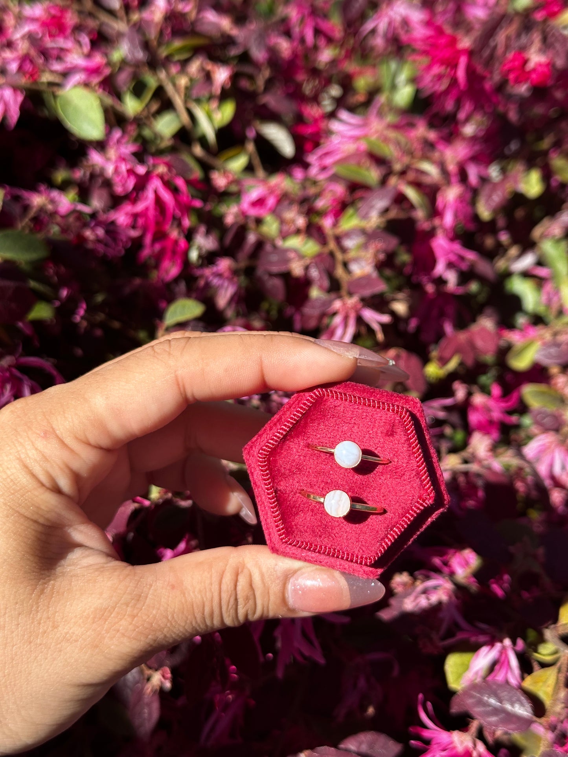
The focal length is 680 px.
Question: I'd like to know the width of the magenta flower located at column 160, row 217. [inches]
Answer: ~1.6 in

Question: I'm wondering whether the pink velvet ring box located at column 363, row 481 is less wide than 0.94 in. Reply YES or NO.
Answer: NO

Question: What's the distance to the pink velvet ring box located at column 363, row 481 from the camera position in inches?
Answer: ~7.4 in

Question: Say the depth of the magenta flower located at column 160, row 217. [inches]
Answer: ~11.5 in

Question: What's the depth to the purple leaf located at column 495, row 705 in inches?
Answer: ~8.1 in

